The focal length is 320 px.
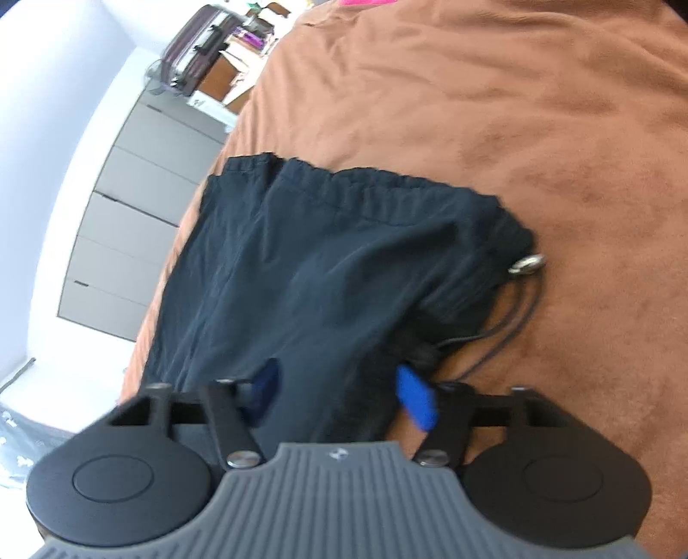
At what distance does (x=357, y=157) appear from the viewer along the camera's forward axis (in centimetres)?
24.7

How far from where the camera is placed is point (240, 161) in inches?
14.44

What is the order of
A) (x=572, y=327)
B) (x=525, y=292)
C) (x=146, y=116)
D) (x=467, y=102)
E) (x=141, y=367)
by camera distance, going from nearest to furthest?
(x=572, y=327) < (x=525, y=292) < (x=467, y=102) < (x=141, y=367) < (x=146, y=116)

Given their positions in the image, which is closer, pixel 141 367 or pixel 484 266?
pixel 484 266

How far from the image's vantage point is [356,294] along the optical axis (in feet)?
0.544

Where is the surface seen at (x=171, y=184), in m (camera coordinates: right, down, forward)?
(-1.465, -0.879, 2.341)

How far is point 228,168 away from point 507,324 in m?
0.389

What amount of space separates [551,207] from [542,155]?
0.032m

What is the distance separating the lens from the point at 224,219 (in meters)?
0.381

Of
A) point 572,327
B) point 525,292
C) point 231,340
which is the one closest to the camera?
point 572,327

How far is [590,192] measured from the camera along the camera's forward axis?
0.110 meters

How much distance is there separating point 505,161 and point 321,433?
0.177 metres

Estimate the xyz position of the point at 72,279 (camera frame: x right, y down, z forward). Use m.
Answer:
(-2.414, -0.082, 2.080)

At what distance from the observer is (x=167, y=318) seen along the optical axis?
0.416 m

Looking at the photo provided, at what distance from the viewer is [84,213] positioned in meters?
1.973

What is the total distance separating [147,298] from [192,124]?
63.37 inches

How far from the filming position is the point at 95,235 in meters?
2.096

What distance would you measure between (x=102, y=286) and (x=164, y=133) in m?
1.446

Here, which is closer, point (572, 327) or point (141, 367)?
point (572, 327)

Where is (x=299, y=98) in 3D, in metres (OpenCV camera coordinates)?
(-0.058, -0.246, 0.361)

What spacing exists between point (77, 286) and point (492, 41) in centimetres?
317.9

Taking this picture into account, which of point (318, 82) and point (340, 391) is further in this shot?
point (318, 82)

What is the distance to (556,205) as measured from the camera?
123 mm
